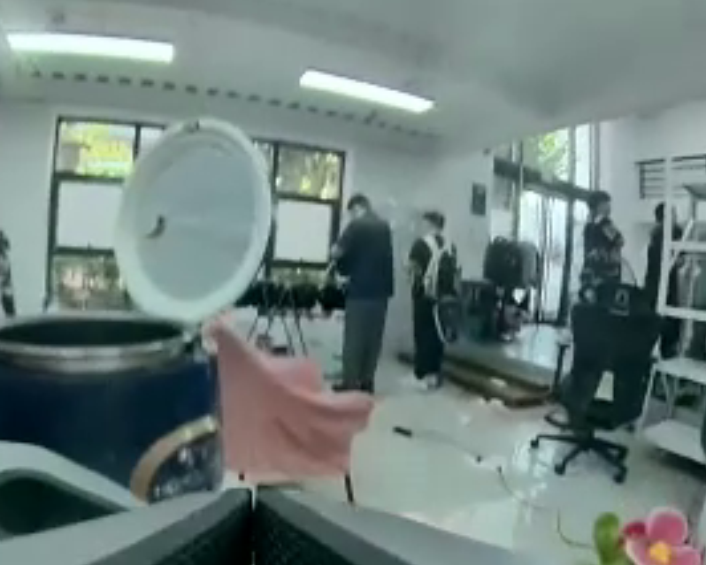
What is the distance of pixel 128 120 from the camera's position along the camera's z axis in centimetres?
365.1

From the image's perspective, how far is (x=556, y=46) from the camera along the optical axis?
284.3 centimetres

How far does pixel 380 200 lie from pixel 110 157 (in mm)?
3266

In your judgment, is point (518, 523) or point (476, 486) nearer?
point (518, 523)

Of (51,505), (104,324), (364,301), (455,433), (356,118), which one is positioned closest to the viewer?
(51,505)

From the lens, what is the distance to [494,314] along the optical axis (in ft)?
17.64

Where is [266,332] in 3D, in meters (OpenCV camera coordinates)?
(-0.841, 0.504, 3.874)

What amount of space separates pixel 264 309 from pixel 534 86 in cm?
327.4

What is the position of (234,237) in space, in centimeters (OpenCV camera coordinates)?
(-14.0, -5.5, 46.3)

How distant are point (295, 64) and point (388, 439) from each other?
10.364 ft

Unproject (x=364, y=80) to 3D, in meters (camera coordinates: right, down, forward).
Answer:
(0.143, -1.619, 3.086)

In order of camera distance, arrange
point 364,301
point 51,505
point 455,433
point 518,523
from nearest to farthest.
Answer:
point 51,505 → point 518,523 → point 455,433 → point 364,301

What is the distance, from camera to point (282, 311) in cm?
357.0

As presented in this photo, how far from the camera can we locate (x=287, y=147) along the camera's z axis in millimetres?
4533

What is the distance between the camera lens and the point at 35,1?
1834 mm

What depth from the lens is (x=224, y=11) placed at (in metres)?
2.31

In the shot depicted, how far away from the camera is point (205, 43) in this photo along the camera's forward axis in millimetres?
2876

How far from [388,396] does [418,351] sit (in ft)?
2.36

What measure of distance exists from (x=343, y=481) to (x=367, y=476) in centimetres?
25.7

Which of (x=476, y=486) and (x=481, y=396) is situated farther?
(x=481, y=396)

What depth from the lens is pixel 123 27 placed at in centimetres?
244.2

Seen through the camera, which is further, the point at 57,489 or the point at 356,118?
the point at 356,118

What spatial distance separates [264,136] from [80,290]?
2698 millimetres
